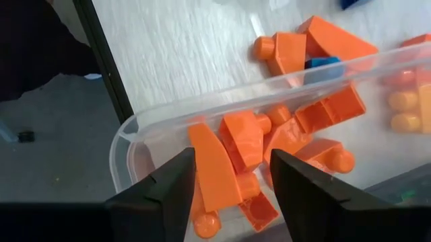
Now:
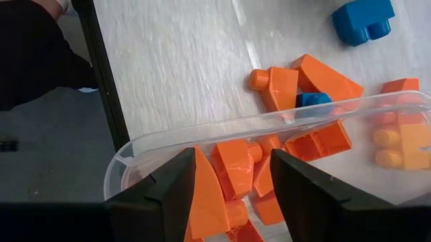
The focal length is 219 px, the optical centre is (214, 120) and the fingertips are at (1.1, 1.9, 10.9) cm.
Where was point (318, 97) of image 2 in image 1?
[328, 61]
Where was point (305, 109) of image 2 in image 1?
[314, 72]
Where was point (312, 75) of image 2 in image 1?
[321, 38]
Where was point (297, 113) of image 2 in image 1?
[306, 77]
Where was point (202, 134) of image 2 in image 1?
[207, 104]
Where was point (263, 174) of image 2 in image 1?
[273, 145]
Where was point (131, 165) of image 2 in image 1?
[136, 141]
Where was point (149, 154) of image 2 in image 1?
[154, 129]
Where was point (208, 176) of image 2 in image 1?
[217, 151]
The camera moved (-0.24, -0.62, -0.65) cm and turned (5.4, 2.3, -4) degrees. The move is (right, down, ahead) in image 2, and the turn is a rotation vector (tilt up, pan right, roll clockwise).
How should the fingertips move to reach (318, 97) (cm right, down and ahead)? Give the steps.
Same point in image 1: (328, 61)
Lens distortion: small
Without the rotation = (328, 61) rotated by (-5.4, -2.3, 4) degrees = (318, 91)
Disparity in y = 91 - 97 = -6 px, too small to triangulate
Depth by eye ≈ 26.4 cm
Right of the camera ≈ 12.7 cm
Down from the camera ≈ -2.9 cm
From the fingertips = (right, down, depth) - fingertips = (12.7, -2.9, 26.4) - (1.1, 1.9, 10.9) = (11.6, -4.8, 15.5) cm
Between the fingers? no
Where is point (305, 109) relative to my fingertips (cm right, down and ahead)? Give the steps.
Same point in image 1: (314, 72)
Lens distortion: small
Without the rotation = (314, 72) rotated by (-5.4, -2.3, 4) degrees = (305, 100)
Disparity in y = 100 - 109 = -9 px, too small to triangulate
Depth by eye ≈ 15.8 cm
Right of the camera = (x - centre x) · depth / focal length = (305 - 214) · 15.8 / 219 = 6.6 cm
Down from the camera = (y - centre y) · depth / focal length = (109 - 120) · 15.8 / 219 = -0.8 cm
From the fingertips = (right, down, depth) - fingertips = (6.6, -0.8, 15.8) - (1.1, 1.9, 10.9) = (5.5, -2.7, 4.9) cm
Between the fingers? no
